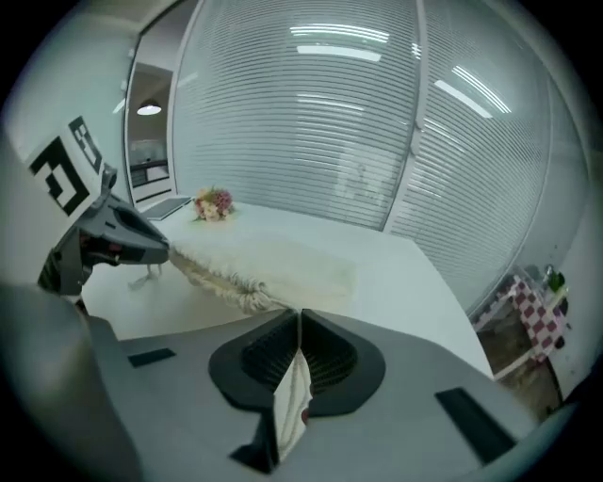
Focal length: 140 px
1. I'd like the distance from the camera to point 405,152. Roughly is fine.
384 millimetres.
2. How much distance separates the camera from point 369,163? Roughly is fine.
437 millimetres.
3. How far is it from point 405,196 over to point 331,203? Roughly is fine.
287 millimetres.
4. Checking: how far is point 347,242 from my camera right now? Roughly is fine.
406 millimetres.
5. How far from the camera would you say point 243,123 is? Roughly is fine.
442 millimetres.
